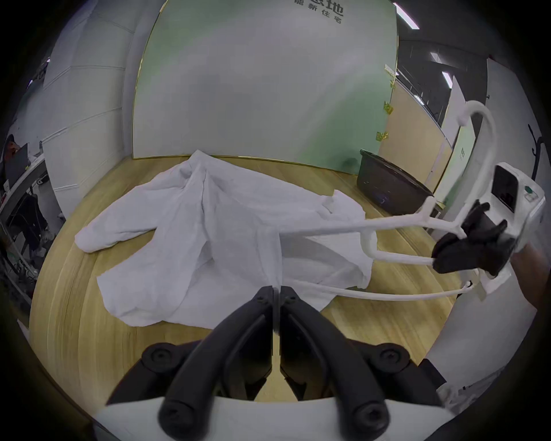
3D distance between point 293,77 and point 144,157 (mm):
610
estimated 3D distance, point 329,164 to point 371,210 (mm):
320
further back: point 296,166 or point 371,210:
point 296,166
point 362,315/point 376,279 farther from lens:
point 376,279
